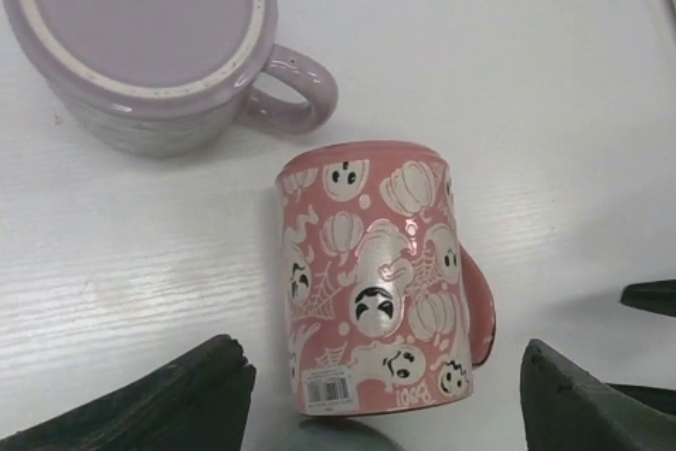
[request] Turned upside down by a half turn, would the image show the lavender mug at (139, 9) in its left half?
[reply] no
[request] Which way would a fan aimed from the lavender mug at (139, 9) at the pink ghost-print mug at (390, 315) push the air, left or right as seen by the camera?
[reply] right
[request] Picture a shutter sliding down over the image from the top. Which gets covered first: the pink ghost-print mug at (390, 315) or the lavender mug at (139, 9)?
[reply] the lavender mug
